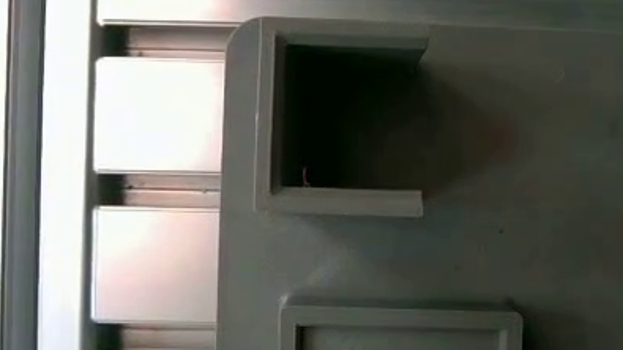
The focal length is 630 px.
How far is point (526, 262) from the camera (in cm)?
16.2
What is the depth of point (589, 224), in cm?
16.2
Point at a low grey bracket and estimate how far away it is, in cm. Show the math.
Position in the image: (365, 327)
Endpoints: (280, 336), (521, 343)
Size in the image = √((521 - 280)² + (343 - 336)²) = 241 px
True size ≈ 5.8 cm
Distance from the camera = focal length × true size / size in the image = 630 × 5.8 / 241 = 15.2 cm
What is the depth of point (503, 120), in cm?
16.2
